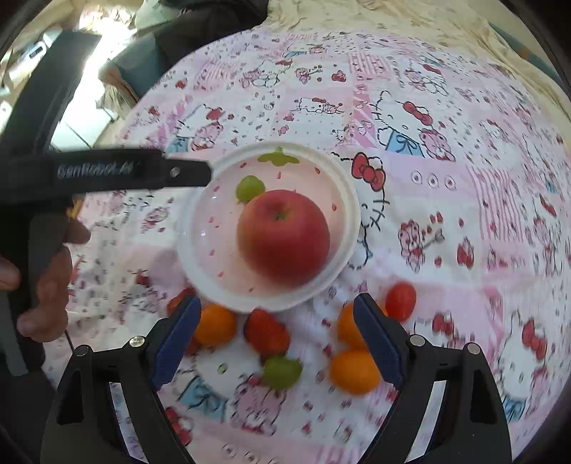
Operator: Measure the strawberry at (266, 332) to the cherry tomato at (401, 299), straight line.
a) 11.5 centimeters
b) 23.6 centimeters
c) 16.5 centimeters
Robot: a
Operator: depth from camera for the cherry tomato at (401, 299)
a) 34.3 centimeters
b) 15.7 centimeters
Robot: b
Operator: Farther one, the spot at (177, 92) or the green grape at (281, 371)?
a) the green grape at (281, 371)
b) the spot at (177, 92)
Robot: b
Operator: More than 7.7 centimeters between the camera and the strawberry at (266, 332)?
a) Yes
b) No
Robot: a
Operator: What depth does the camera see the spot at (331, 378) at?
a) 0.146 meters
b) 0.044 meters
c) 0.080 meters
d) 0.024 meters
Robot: a
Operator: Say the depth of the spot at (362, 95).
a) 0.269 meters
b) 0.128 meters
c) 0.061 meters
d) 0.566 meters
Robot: a
